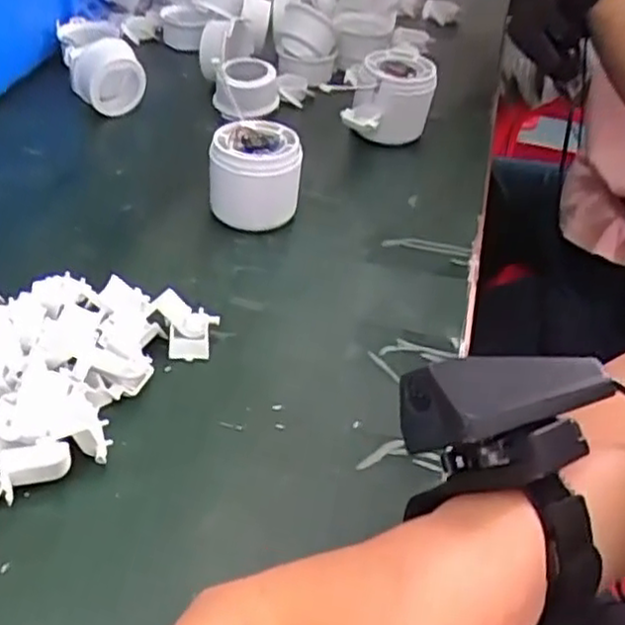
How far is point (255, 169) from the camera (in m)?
0.447
